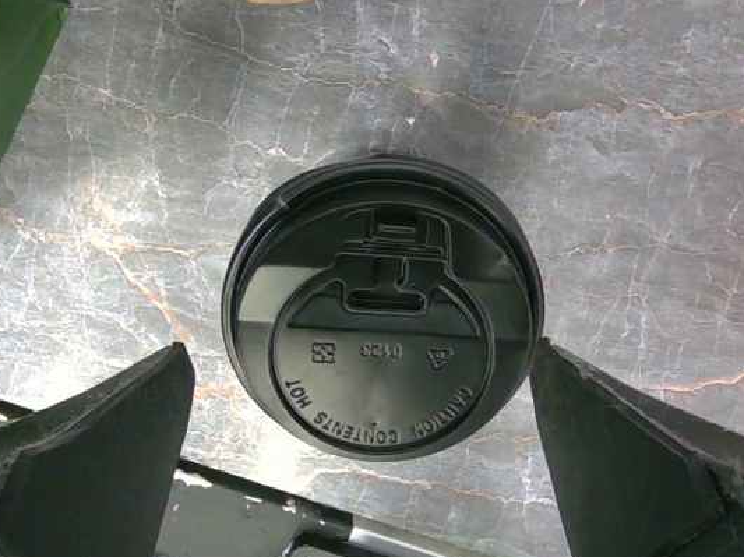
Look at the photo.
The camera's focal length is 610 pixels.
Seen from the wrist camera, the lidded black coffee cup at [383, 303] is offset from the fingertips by 0.6 cm right.
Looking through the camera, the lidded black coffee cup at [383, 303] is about 15.4 cm away.
